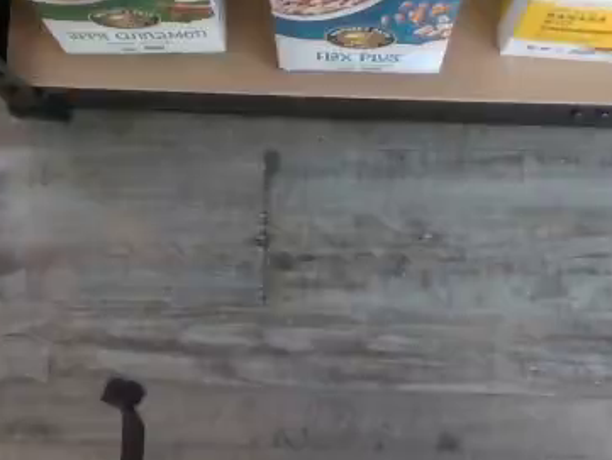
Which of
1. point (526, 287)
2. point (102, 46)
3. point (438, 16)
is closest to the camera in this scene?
point (438, 16)

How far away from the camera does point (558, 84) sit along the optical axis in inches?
31.18

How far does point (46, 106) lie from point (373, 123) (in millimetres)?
272

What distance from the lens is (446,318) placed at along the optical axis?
84.5 centimetres

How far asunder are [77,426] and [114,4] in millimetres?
356

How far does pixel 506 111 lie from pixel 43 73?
1.207ft

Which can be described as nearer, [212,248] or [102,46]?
[102,46]

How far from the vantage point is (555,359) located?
83.6 cm

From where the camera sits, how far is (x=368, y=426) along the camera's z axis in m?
0.84

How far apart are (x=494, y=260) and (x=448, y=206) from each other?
0.194ft

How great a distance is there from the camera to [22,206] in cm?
87.8

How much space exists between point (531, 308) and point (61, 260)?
15.61 inches

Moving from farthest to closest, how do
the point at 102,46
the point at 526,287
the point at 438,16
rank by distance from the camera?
the point at 526,287, the point at 102,46, the point at 438,16

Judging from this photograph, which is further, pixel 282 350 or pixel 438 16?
pixel 282 350

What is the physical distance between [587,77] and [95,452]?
497 mm

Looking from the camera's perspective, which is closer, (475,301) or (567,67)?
(567,67)

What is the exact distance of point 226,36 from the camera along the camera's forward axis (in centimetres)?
79.5

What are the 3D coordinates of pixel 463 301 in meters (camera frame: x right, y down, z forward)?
(0.131, 0.059, 0.846)

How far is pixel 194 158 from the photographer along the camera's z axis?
0.88m

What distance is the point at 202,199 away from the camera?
870mm

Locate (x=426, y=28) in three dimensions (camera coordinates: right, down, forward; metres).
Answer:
(0.082, -0.137, 0.700)

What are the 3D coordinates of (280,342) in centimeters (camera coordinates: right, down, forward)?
(-2.1, 9.3, 84.9)

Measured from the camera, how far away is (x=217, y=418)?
84.4 centimetres
